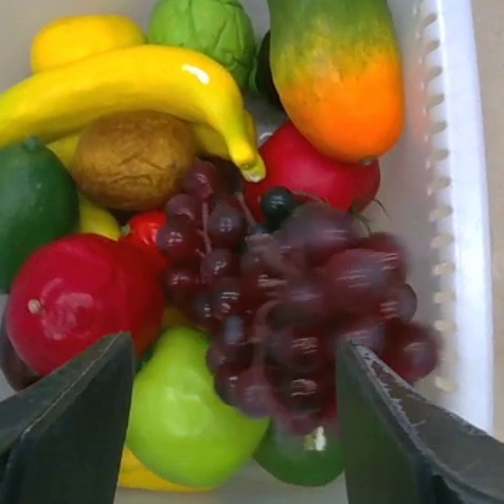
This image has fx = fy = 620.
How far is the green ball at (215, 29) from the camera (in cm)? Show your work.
Actual size ~ 6.2 cm
Edge pixels: (158, 1), (255, 49)
Apparent size = sqrt((255 - 158)**2 + (49 - 1)**2) = 108 px
Distance = focal length * actual size / apparent size = 620 * 6.2 / 108 = 35.6 cm
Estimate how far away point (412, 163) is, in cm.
29.6
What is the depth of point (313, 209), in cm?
27.2
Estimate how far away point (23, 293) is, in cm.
28.0
